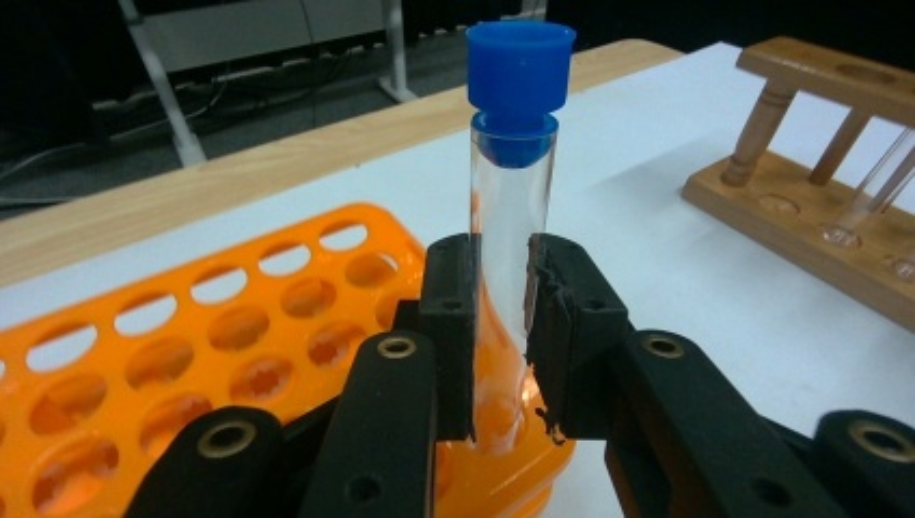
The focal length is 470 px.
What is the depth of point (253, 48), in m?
1.442
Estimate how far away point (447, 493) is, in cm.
10.8
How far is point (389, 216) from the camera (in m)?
0.183
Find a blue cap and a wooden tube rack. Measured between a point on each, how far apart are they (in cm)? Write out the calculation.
Blue cap: at (519, 50), depth ≈ 5.5 cm
Wooden tube rack: at (775, 199), depth ≈ 25.1 cm
Offset in the image plane ≈ 16.5 cm
Depth offset = 25.1 - 5.5 = 19.6 cm
Total distance = sqrt(offset in the image plane^2 + depth offset^2) = sqrt(16.5^2 + 19.6^2) = 25.6 cm
